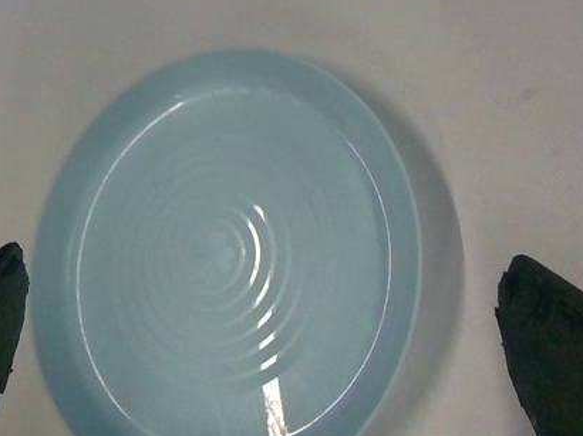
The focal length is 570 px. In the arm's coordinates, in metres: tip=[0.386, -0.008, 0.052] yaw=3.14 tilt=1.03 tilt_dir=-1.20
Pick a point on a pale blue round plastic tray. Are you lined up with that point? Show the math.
Pale blue round plastic tray: at (226, 260)
Going straight down, the gripper lands at: (418, 322)
Offset right in the picture ≈ -0.078 m
Offset up in the picture ≈ 0.029 m
Picture right, in the arm's axes = (cos(yaw), sin(yaw)) = (cos(3.14), sin(3.14)) = (-1.000, 0.002)
Picture up, in the arm's axes = (-sin(yaw), cos(yaw)) = (-0.002, -1.000)
Move = offset right × picture right + offset up × picture up = -0.078 × (-1.000, 0.002) + 0.029 × (-0.002, -1.000) = (0.078, -0.029) m
New position = tip + move = (0.386, -0.008) + (0.078, -0.029) = (0.464, -0.037) m
Length of the move = √(0.078² + (-0.029)²) = 0.083 m
Lined up (within 0.02 m)? 0.083 ≥ 0.02, so no
